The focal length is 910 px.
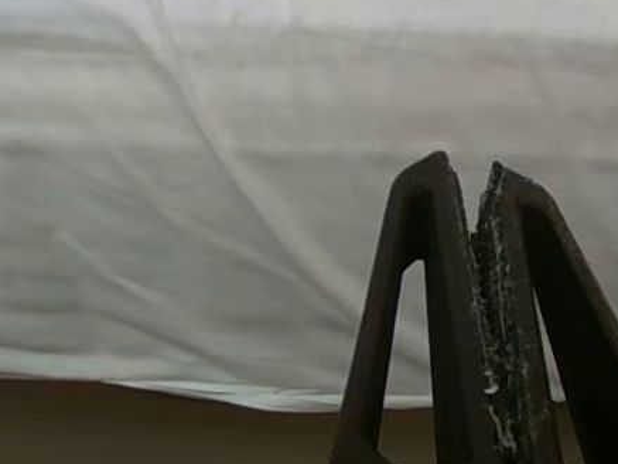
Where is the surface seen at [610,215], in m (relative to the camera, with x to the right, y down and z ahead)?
(0.139, -0.008, 0.409)

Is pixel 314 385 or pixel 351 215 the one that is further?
pixel 314 385

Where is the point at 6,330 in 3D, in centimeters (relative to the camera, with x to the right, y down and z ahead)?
(-17.1, 5.6, 54.1)

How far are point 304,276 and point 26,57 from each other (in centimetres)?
16.6

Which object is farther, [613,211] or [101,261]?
[101,261]

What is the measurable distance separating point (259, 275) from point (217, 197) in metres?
0.050

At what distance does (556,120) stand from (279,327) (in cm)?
19.0

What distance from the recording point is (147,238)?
0.471 m

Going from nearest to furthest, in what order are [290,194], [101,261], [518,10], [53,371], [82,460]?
[518,10] < [290,194] < [101,261] < [53,371] < [82,460]

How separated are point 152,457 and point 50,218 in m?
0.342

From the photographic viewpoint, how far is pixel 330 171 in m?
0.425

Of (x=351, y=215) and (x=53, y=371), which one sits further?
(x=53, y=371)

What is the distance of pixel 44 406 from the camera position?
73.5 cm

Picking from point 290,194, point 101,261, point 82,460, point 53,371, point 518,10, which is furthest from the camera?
point 82,460

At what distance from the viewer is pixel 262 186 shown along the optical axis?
17.15 inches

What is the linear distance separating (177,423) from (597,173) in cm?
44.0

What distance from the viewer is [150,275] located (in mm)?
486

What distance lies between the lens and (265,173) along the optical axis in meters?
0.432

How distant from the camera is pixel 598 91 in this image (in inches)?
15.00

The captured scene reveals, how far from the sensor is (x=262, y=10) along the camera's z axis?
409mm

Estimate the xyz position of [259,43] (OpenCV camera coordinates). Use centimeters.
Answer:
(-2.1, -8.4, 40.8)

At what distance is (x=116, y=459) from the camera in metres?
0.769

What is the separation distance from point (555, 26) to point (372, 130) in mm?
92
